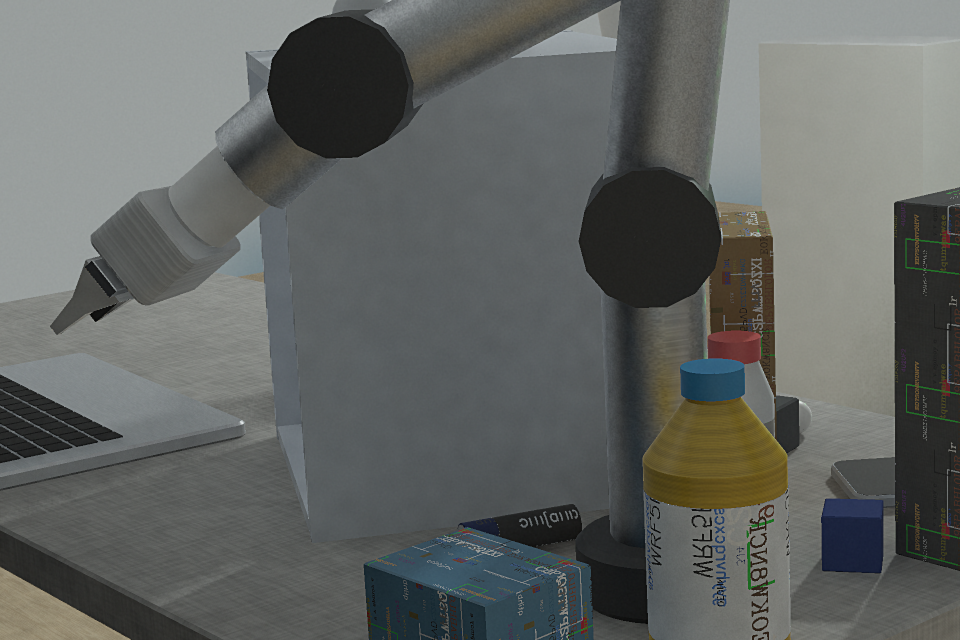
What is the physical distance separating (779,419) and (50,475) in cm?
49.4

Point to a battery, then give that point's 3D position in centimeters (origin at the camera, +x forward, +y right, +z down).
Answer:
[533,525], at (102.1, 3.1, 11.8)

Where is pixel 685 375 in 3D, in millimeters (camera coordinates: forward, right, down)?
(827, 96, 26)

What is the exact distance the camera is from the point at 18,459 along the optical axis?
4.026 feet

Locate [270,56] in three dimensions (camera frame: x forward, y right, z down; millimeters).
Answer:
(1169, -138, -173)

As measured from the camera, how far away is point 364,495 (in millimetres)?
1060

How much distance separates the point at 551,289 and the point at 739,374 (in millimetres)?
250

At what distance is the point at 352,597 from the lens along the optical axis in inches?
38.12

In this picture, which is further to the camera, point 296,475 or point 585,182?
point 296,475

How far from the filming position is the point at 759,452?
2.688 ft

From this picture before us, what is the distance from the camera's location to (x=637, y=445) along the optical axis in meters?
0.907

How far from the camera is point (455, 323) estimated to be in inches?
41.34

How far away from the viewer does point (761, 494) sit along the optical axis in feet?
2.677

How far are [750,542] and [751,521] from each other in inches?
0.40

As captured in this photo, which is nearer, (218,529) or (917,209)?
(917,209)

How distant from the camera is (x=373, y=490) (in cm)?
106.0

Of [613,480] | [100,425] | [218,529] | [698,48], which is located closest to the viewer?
[698,48]

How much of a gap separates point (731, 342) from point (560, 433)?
5.23 inches
